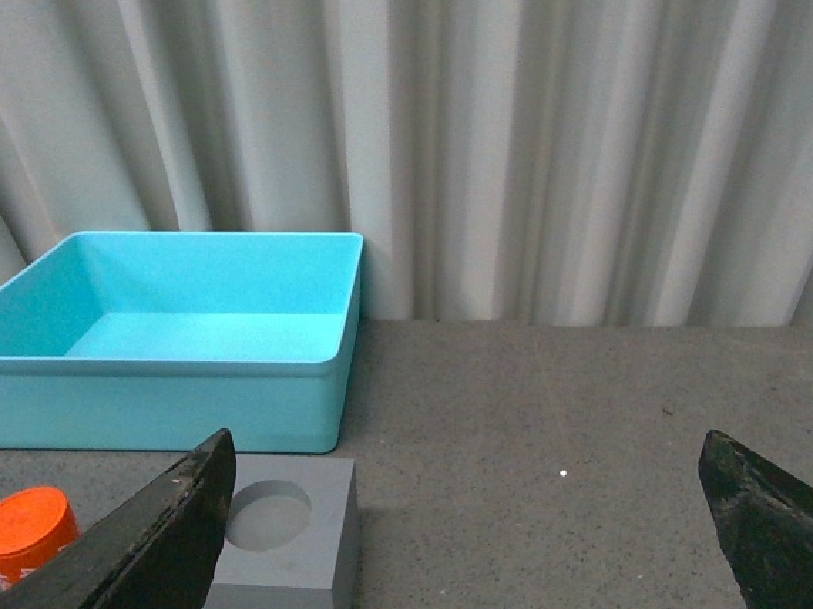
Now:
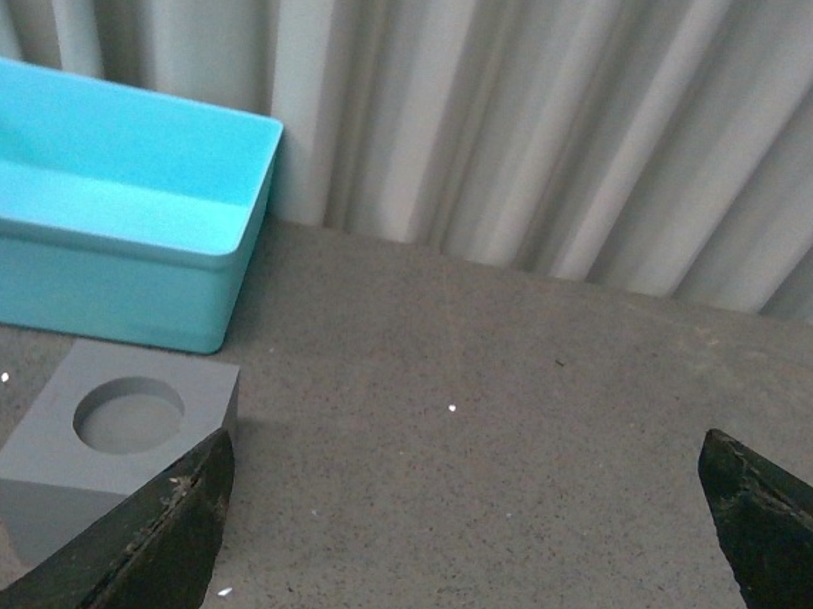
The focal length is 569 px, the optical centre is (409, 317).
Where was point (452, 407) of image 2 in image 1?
[563, 472]
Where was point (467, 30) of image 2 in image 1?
[512, 120]
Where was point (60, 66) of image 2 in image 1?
[176, 220]
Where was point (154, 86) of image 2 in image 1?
[251, 224]
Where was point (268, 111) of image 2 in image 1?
[349, 226]
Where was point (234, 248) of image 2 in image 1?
[335, 353]
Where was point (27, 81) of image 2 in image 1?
[154, 245]
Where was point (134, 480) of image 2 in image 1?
[279, 571]
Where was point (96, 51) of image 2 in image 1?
[202, 204]
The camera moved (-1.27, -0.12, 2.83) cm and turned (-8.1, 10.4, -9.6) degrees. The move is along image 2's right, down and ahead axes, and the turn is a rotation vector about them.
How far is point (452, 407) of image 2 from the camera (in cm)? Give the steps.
In image 1: (563, 472)
Lens distortion: small
With the camera's turn undone = (563, 472) rotated by (8.1, -10.4, 9.6) degrees = (434, 399)
Parallax in x = 434 - 452 = -18 px
Pixels from centre = 434 - 409 = 25 px
Depth = (focal length * move right - pixels from centre * move ahead) / parallax = (569 * (-1.27) - 25 * 2.83) / (-18) = (-722.63 - 70.75) / (-18) = -793.38 / (-18) = 44.1 cm
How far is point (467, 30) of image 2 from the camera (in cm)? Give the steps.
In image 1: (512, 120)
Lens distortion: small
With the camera's turn undone = (512, 120) rotated by (8.1, -10.4, 9.6) degrees = (450, 43)
Parallax in x = 450 - 467 = -17 px
Pixels from centre = 450 - 409 = 41 px
Depth = (focal length * move right - pixels from centre * move ahead) / parallax = (569 * (-1.27) - 41 * 2.83) / (-17) = (-722.63 - 116.03) / (-17) = -838.66 / (-17) = 49.3 cm
